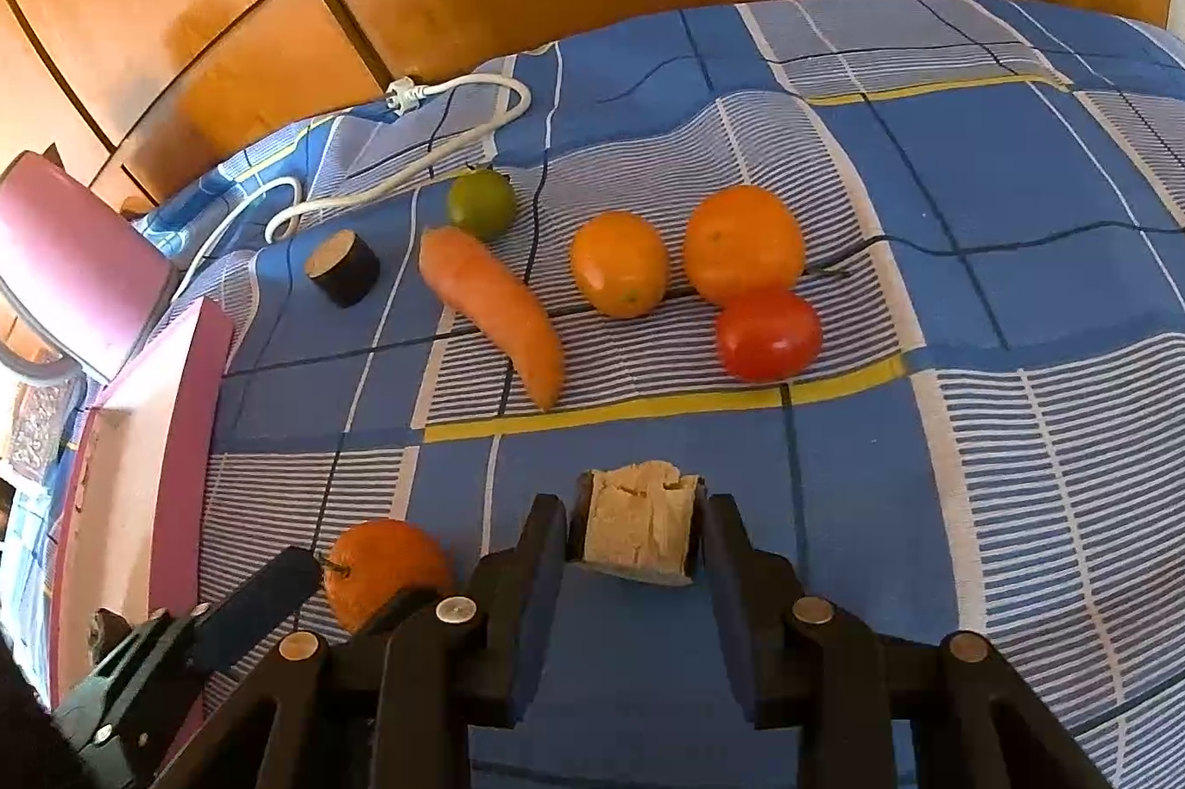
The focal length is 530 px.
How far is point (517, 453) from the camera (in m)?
0.17
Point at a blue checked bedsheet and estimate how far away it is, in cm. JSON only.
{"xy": [1033, 249], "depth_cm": 14.7}
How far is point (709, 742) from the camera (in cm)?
10.1
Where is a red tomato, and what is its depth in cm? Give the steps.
Position in the image: (767, 335)
Opposite edges: (715, 337), (823, 333)
Size in the image = √((823 − 715)² + (337 − 333)²) = 108 px
Physical size ≈ 3.1 cm
Distance from the camera = focal length × physical size ÷ size in the image = 530 × 3.1 ÷ 108 = 15.2 cm
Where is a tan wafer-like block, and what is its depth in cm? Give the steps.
Position in the image: (640, 522)
Opposite edges: (576, 514), (694, 527)
Size in the image = √((694 − 576)² + (527 − 514)²) = 119 px
Physical size ≈ 2.6 cm
Distance from the camera = focal length × physical size ÷ size in the image = 530 × 2.6 ÷ 119 = 11.6 cm
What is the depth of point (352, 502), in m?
0.17
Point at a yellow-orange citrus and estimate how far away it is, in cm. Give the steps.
Position in the image: (619, 264)
Opposite edges: (619, 211), (619, 318)
Size in the image = 318 − 211 = 107 px
Physical size ≈ 3.6 cm
Distance from the camera = focal length × physical size ÷ size in the image = 530 × 3.6 ÷ 107 = 17.8 cm
